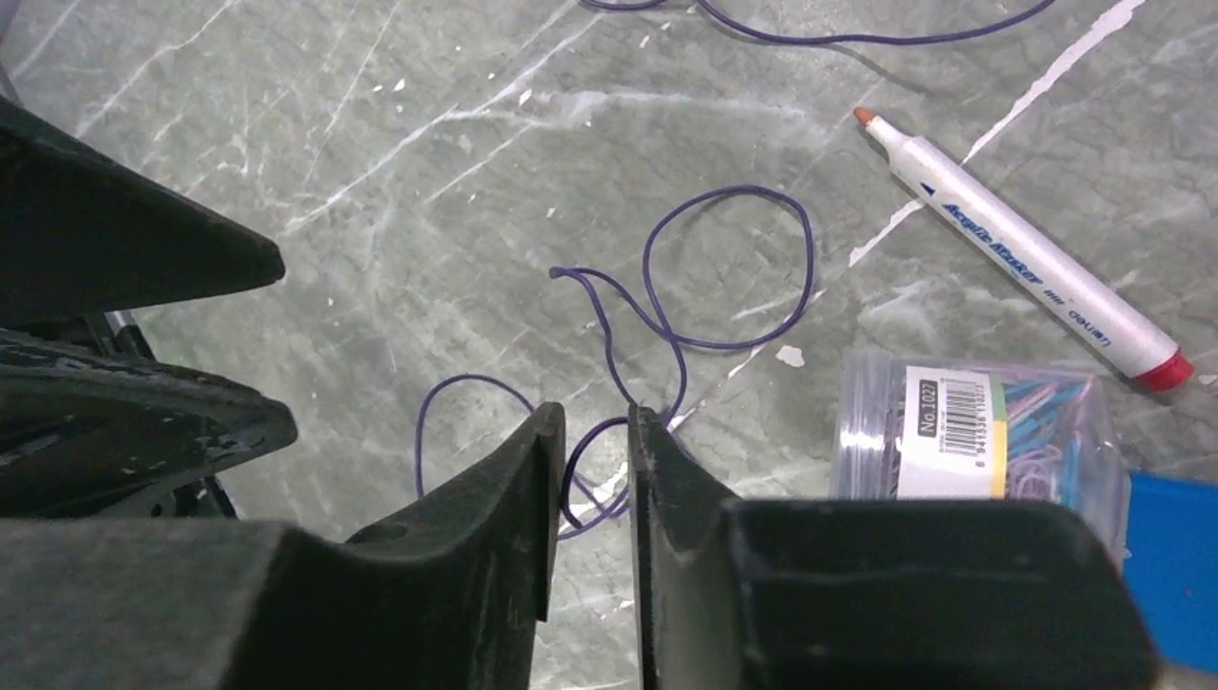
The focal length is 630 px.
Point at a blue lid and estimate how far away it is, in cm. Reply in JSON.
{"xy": [1174, 506], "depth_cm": 14.5}
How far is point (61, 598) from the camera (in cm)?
3.1
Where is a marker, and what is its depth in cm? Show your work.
Pixel: (1113, 329)
Edge pixels: (857, 120), (1181, 383)
Span in pixels = sqrt((1181 - 857)^2 + (383 - 120)^2) = 417 px
Real span: about 10.9 cm
Distance from the camera = focal length * real span / span in pixels = 630 * 10.9 / 417 = 16.5 cm
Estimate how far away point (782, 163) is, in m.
0.20
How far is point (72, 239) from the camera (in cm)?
15.2
